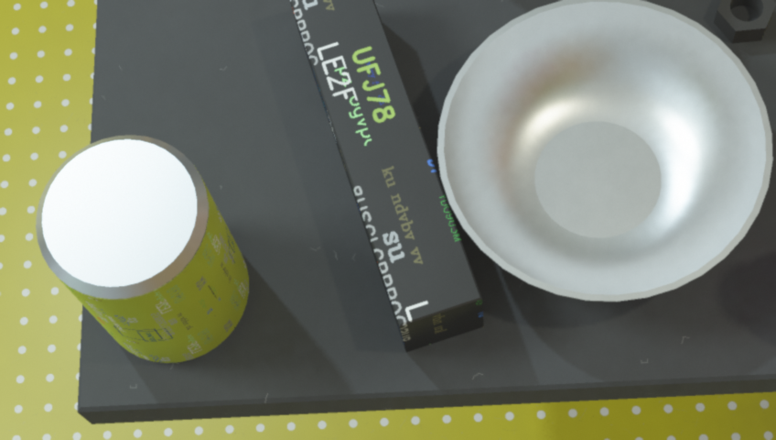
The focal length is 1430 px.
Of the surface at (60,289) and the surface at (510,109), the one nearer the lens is the surface at (510,109).
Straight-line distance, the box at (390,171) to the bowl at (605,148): 11.4 cm.
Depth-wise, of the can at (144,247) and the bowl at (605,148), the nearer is the can.
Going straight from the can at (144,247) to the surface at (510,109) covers 20.8 cm.
